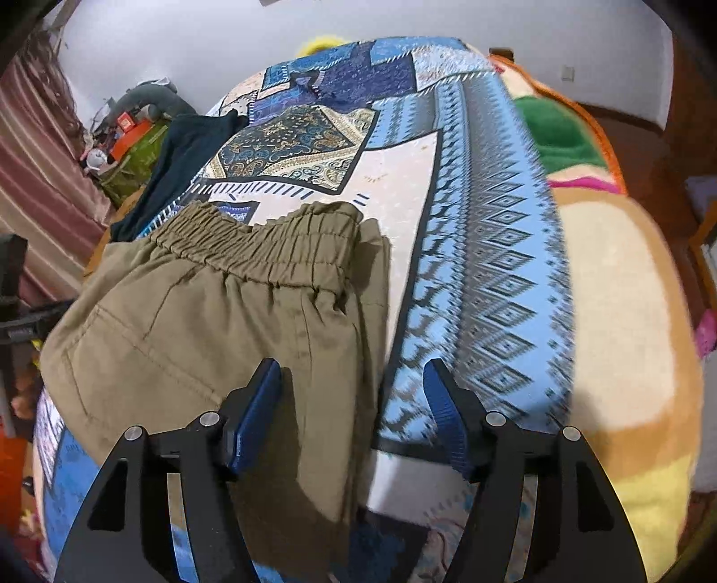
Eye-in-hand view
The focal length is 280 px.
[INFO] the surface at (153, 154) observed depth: 112 cm
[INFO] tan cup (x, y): no tan cup in this image
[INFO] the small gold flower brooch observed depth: not visible
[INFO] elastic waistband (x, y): (265, 251)
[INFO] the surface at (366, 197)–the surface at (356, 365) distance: 16 cm
